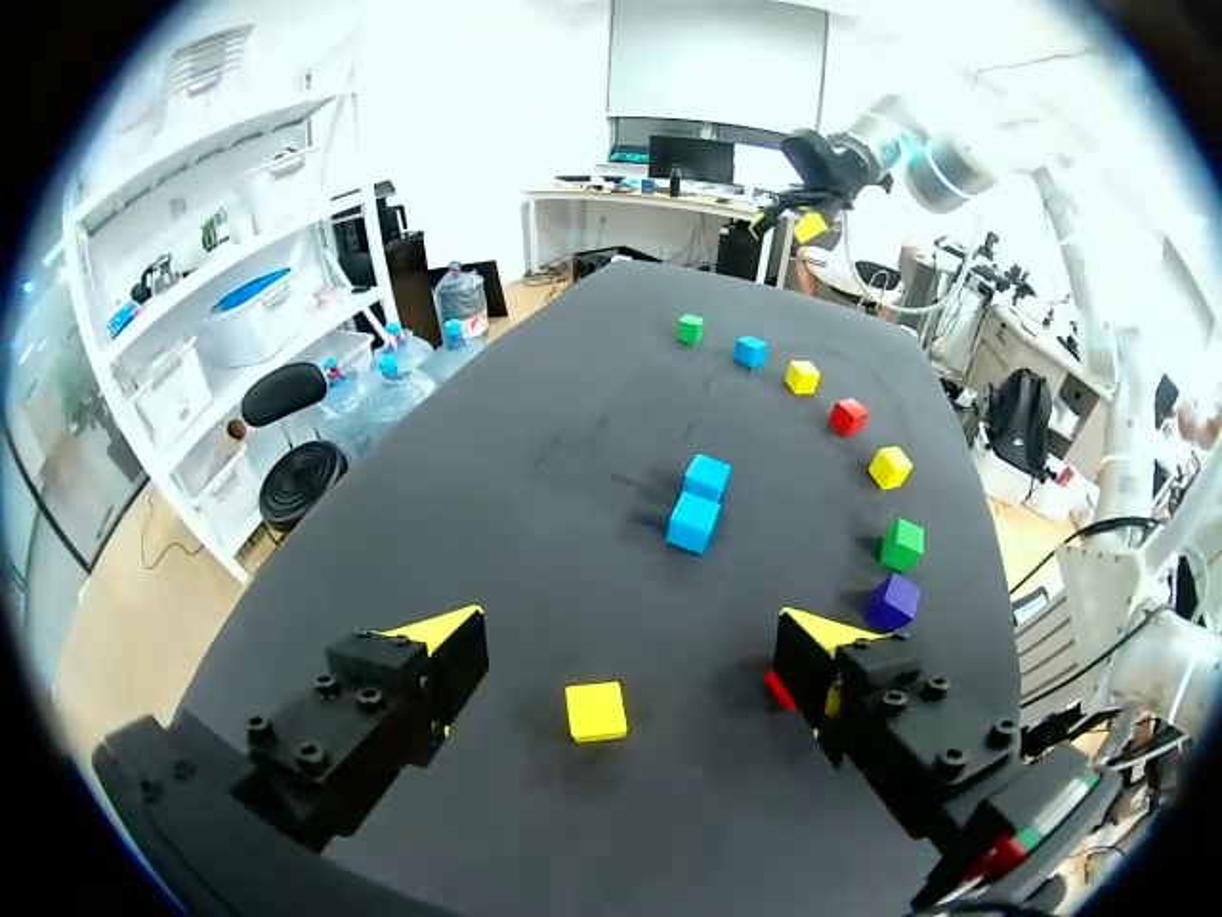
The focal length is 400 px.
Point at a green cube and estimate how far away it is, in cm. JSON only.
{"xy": [902, 554], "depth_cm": 27.2}
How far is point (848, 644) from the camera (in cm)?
7.1
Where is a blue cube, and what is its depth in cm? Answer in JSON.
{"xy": [694, 516], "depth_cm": 28.6}
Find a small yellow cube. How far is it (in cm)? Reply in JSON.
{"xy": [804, 377], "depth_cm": 44.4}
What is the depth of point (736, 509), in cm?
33.0
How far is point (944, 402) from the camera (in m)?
0.486
